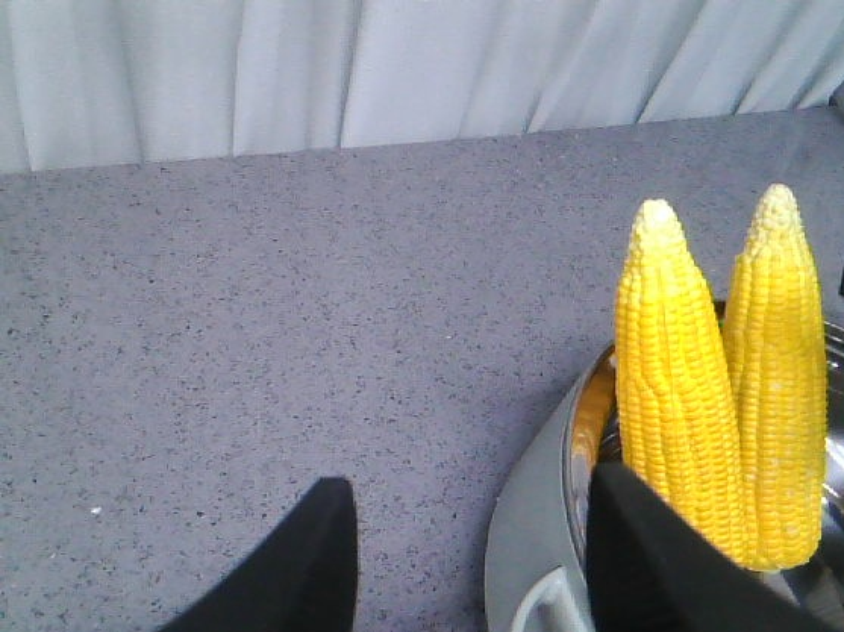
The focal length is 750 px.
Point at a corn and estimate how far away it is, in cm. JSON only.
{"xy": [773, 319], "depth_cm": 34.1}
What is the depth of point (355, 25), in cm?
54.1
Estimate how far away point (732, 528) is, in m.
0.33
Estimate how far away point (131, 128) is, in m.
0.52
